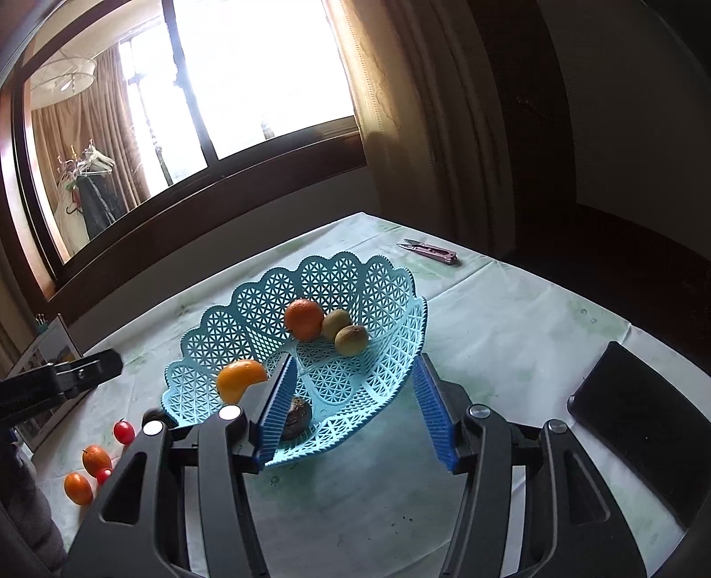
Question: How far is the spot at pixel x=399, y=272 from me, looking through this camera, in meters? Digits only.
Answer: 0.214

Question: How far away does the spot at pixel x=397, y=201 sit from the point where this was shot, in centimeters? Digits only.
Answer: 83.0

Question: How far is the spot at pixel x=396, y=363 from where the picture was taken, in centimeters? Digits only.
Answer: 18.0

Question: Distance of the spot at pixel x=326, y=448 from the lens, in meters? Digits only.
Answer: 0.110

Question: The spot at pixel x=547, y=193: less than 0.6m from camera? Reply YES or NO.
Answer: NO

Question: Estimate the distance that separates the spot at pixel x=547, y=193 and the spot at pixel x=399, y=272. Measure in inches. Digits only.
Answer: 67.7

